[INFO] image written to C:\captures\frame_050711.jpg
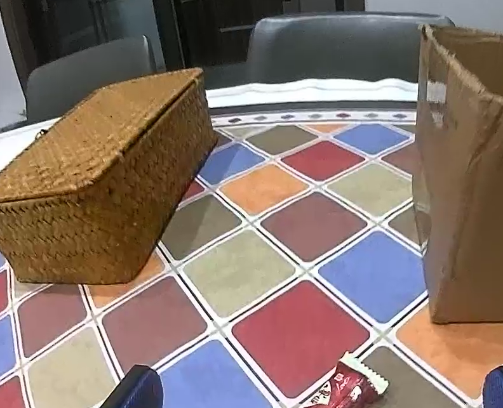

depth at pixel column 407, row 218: 30.5 cm
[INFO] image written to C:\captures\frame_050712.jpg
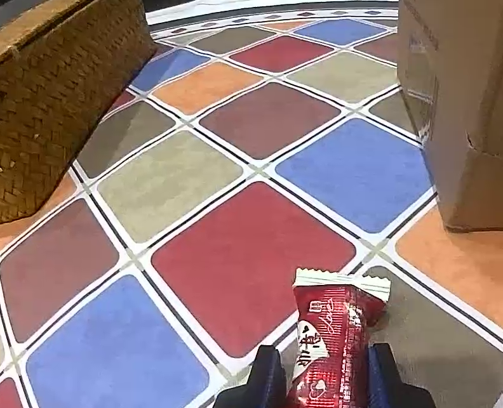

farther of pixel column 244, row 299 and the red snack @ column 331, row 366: Pixel column 244, row 299
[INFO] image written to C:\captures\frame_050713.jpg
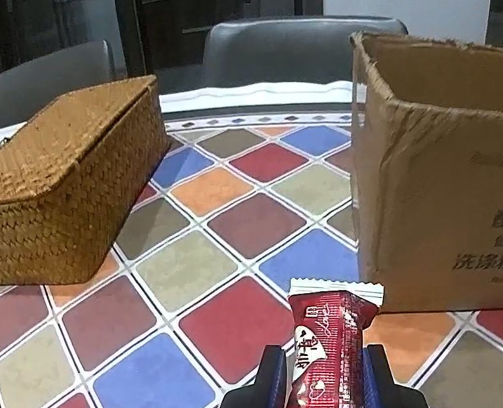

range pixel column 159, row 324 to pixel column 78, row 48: 76.0 cm
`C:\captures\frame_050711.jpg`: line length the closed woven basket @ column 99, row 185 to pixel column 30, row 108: 77.3 cm
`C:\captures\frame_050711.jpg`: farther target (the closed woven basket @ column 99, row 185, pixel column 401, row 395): The closed woven basket @ column 99, row 185
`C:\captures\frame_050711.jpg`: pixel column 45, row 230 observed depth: 28.3 cm
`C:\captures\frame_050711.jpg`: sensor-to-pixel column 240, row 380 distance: 21.4 cm
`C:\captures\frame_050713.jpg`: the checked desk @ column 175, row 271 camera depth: 31.0 cm
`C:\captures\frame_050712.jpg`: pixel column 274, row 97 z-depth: 25.7 cm
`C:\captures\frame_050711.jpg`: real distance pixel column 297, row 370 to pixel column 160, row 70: 162.9 cm
